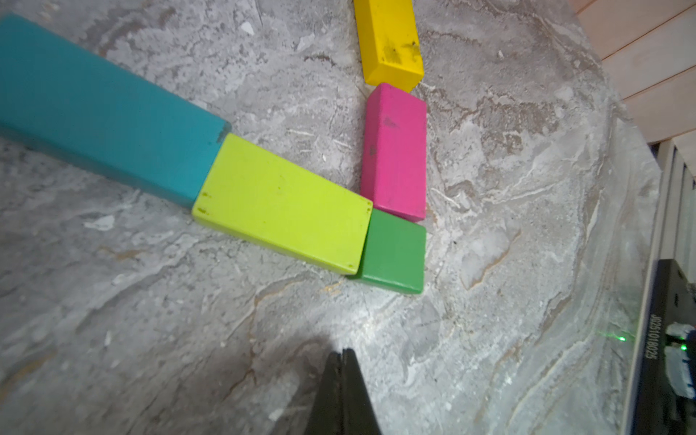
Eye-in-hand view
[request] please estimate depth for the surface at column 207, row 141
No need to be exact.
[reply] 3 inches
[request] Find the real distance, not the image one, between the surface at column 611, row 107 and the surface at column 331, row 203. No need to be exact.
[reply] 14 inches
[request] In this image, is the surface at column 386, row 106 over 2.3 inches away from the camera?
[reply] yes
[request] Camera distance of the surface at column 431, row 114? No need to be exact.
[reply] 6 inches
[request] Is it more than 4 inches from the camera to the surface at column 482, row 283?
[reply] yes
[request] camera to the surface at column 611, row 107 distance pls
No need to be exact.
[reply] 11 inches
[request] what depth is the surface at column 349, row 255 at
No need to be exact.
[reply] 4 inches
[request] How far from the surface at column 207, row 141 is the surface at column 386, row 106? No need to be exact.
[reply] 3 inches
